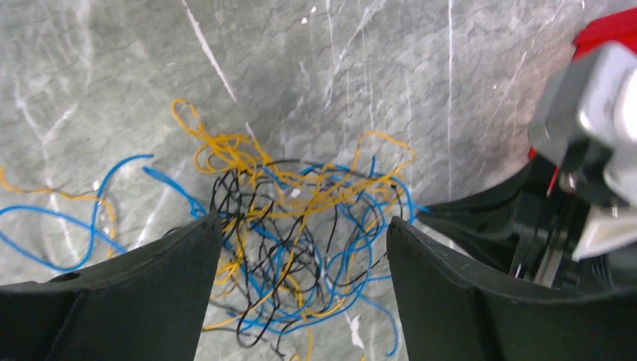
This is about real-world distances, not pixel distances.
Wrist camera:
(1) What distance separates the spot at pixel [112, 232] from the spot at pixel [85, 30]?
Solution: ~12.2 cm
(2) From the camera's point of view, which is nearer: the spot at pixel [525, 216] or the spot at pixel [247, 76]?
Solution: The spot at pixel [525, 216]
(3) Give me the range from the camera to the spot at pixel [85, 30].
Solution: ~18.7 cm
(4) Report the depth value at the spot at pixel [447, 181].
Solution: ~28.4 cm
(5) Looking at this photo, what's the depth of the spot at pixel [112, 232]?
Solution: ~20.6 cm
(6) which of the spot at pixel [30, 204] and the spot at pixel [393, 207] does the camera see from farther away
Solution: The spot at pixel [393, 207]
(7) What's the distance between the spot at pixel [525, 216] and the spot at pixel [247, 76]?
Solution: ~18.4 cm
